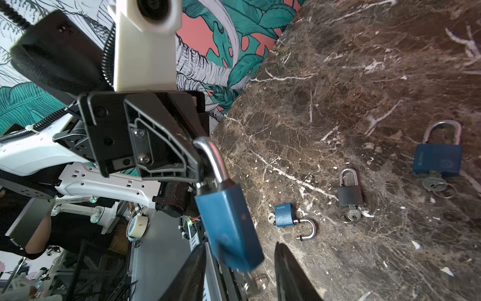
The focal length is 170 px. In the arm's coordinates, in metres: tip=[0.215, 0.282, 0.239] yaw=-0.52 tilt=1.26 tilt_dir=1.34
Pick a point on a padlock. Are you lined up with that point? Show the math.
Padlock: at (223, 208)
Spot straight below the gripper: (236, 252)
Offset right in the picture ≈ 0.010 m (measured in the arm's xy plane; from this camera angle, the point appears left of the landing spot)
Offset up in the picture ≈ 0.014 m
Picture right, in the arm's axes = (cos(yaw), sin(yaw)) = (cos(-0.52), sin(-0.52)) = (0.868, -0.497)
Picture up, in the arm's axes = (-sin(yaw), cos(yaw)) = (0.497, 0.868)
Move = offset right · picture right + offset up · picture up = 0.010 · (0.868, -0.497) + 0.014 · (0.497, 0.868) = (0.016, 0.007) m
New position = tip + move = (0.215, 0.282) + (0.016, 0.007) = (0.231, 0.289) m
Length of the move = √(0.016² + 0.007²) = 0.017 m
Lined up (within 0.02 m)? 0.017 < 0.02, so yes
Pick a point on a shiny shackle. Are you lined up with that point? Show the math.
Shiny shackle: at (348, 169)
Spot straight below the gripper: (236, 252)
Offset right in the picture ≈ 0.056 m
Offset up in the picture ≈ 0.137 m
Picture right, in the arm's axes = (cos(yaw), sin(yaw)) = (cos(-0.52), sin(-0.52)) = (0.868, -0.497)
Picture up, in the arm's axes = (-sin(yaw), cos(yaw)) = (0.497, 0.868)
Move = offset right · picture right + offset up · picture up = 0.056 · (0.868, -0.497) + 0.137 · (0.497, 0.868) = (0.117, 0.091) m
New position = tip + move = (0.215, 0.282) + (0.117, 0.091) = (0.332, 0.373) m
Length of the move = √(0.117² + 0.091²) = 0.148 m
Lined up (within 0.02 m)? 0.148 ≥ 0.02, so no
